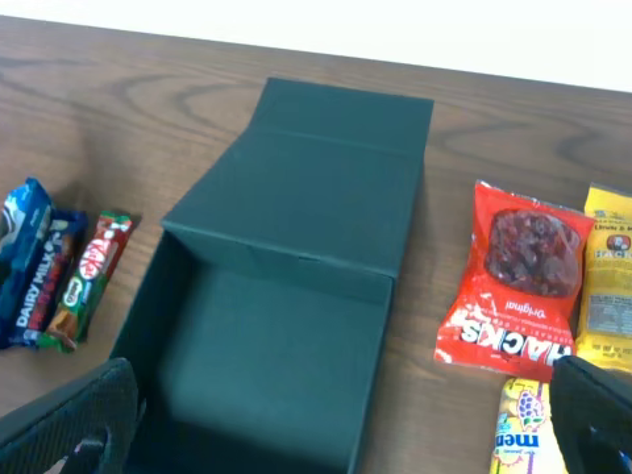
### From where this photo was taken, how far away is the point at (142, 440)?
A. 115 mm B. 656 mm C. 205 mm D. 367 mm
D.

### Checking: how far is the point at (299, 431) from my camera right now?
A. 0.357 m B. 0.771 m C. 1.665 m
A.

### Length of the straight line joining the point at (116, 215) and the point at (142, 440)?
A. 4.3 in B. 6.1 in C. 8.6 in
C.

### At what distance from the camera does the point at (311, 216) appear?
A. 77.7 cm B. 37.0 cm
B.

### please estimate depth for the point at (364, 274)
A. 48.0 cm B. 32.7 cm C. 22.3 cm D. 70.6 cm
B.

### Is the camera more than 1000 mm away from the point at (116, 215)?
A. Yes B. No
B.

